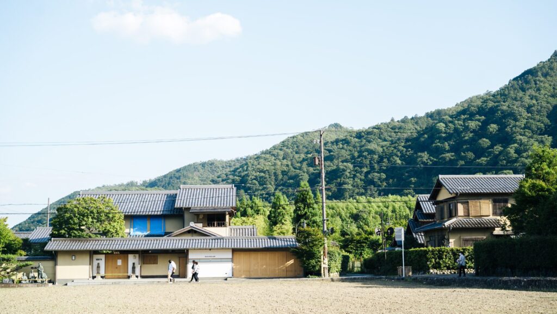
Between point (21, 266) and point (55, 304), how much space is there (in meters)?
22.1

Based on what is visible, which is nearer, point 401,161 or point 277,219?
point 277,219

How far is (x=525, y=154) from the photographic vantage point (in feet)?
190

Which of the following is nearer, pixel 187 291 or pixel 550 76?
pixel 187 291

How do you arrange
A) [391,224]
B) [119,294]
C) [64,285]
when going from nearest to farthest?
[119,294], [64,285], [391,224]

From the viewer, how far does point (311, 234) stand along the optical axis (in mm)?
38719

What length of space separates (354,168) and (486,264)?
52.1m

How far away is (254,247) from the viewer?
41.4m

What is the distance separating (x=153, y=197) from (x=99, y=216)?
28.9 feet

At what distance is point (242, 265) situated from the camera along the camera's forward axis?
42.7 metres

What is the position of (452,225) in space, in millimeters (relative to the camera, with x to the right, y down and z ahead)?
(11597, 4577, 36938)

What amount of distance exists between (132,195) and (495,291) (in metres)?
38.5

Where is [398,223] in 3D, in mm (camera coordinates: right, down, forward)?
(12850, 7107, 59219)

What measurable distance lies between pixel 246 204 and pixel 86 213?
101ft

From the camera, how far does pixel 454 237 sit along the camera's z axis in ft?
124

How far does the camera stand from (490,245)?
85.5 feet

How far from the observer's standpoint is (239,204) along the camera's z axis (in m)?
71.7

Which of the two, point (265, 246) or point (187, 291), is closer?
point (187, 291)

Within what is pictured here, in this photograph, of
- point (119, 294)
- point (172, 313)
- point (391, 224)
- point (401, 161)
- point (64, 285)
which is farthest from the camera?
point (401, 161)

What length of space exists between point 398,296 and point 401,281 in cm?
1102

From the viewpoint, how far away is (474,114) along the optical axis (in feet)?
237

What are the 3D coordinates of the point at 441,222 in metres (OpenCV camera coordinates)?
(11.59, 4.66, 39.50)

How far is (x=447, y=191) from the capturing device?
129 ft
